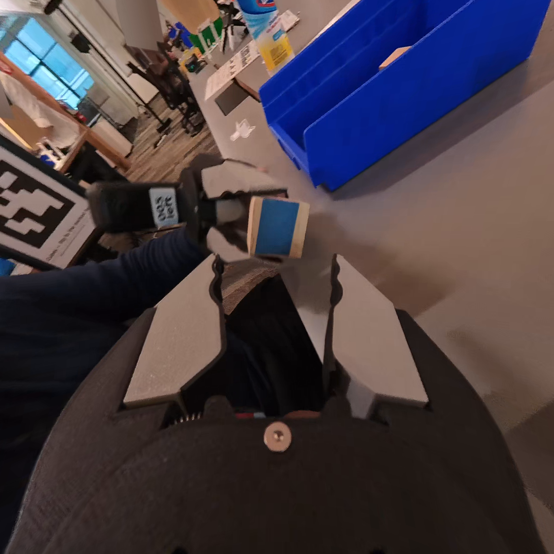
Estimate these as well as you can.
1. What's the depth of the spot at 335,137 in this frame, in inches?
Around 10.4 inches.
2. Distance of the spot at 9,130 from the lens, in inches?
Around 64.0 inches.
3. Work out how far the spot at 212,514 is from the camera's viewpoint. (in inches)
Around 1.6 inches.
4. How far into the scene is the spot at 246,308, counting from the camera, in inches?
Around 20.7 inches.
5. Where along the depth axis is the spot at 476,545, counting from the camera, in inches?
Around 1.5 inches.
